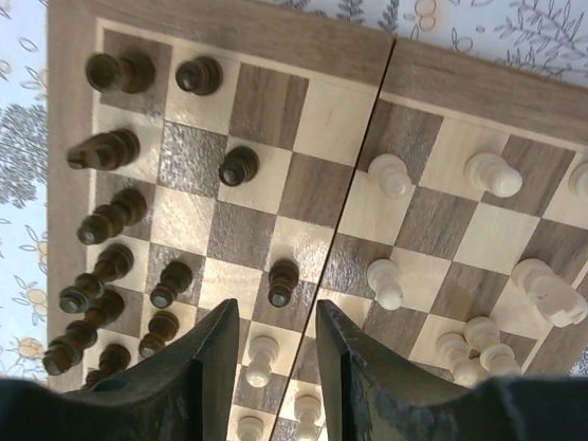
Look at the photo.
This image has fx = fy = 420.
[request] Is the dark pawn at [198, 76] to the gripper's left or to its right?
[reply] Left.
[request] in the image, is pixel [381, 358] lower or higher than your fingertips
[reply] Lower.
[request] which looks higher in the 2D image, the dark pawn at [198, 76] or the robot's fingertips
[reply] The dark pawn at [198, 76].
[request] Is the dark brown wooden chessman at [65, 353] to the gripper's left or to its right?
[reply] Left.
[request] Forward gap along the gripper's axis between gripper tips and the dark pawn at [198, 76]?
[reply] 6.8 cm.
